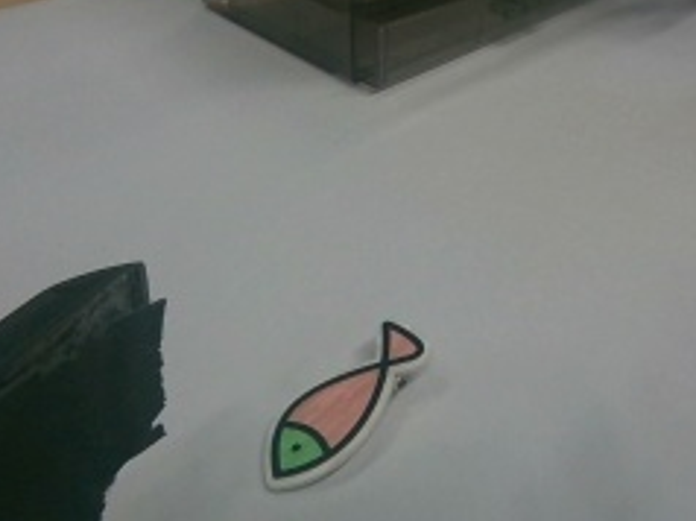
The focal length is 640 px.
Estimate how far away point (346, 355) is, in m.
0.192
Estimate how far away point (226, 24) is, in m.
0.361
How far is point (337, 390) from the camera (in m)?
0.174
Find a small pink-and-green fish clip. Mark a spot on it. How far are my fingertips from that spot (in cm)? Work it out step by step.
Where the fingertips would meet: pixel (463, 309), depth: about 11.4 cm
Small pink-and-green fish clip: pixel (340, 405), depth: about 17.1 cm
Ahead = object depth - fingertip depth = 17.1 - 11.4 = 5.7 cm
Right of the fingertips: about -2.8 cm
Down from the fingertips: about 3.0 cm
Straight-line distance = sqrt(ahead^2 + right^2 + down^2) = sqrt(5.7^2 + (-2.8)^2 + 3.0^2) = 7.0 cm
